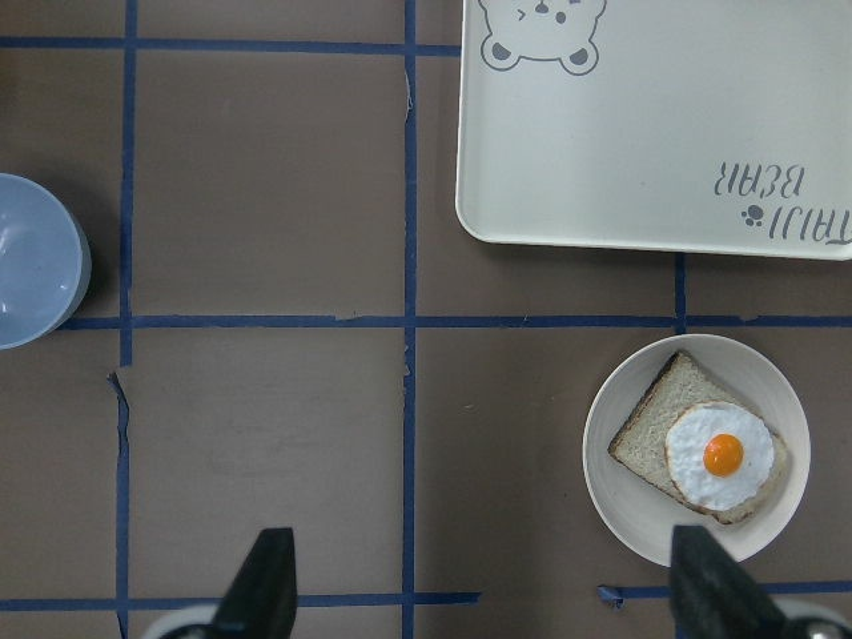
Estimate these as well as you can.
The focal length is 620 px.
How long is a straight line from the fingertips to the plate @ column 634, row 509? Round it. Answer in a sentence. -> It's 42 cm.
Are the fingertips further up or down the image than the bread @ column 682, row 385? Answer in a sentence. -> The fingertips are further down in the image.
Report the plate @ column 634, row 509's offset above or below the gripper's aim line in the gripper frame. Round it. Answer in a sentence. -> Move the gripper 15 cm down.
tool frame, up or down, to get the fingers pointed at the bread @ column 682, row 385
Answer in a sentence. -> Move down.
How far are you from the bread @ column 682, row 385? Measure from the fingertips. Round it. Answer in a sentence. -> Distance is 42 cm.
